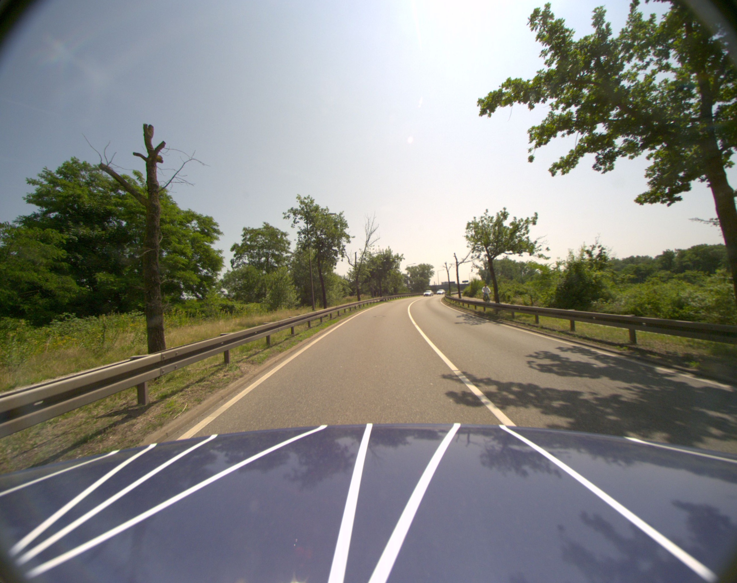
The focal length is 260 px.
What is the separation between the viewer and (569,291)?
13.5m

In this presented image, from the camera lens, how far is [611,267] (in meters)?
17.5

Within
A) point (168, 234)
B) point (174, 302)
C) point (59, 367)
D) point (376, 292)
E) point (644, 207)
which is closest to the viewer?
point (59, 367)

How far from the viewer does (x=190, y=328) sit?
33.1 feet

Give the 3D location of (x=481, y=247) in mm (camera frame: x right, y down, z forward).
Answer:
(6812, -2880, 15816)

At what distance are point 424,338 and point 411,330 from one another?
6.24 ft

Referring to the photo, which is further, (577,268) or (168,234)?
(168,234)

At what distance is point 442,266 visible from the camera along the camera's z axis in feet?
127

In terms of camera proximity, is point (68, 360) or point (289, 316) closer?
point (68, 360)

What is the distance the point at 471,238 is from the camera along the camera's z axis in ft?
61.0

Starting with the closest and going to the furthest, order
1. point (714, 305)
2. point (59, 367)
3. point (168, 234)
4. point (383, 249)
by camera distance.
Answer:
1. point (59, 367)
2. point (714, 305)
3. point (168, 234)
4. point (383, 249)

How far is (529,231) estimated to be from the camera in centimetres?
1609

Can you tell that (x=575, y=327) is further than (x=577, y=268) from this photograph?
No

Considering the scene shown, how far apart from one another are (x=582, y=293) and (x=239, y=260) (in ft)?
136

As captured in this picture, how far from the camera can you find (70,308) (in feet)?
47.6

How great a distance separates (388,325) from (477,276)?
2701 cm

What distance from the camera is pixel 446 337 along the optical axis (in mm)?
9355

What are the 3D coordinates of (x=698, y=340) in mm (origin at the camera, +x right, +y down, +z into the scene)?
(5906, 819, 4657)

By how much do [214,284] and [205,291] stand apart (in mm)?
835

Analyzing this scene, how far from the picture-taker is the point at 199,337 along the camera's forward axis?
10.2m

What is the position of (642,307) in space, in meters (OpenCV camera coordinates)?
(10.17, 0.47, 9.67)

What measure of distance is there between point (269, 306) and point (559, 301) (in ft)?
79.6

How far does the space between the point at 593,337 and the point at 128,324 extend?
19507 millimetres
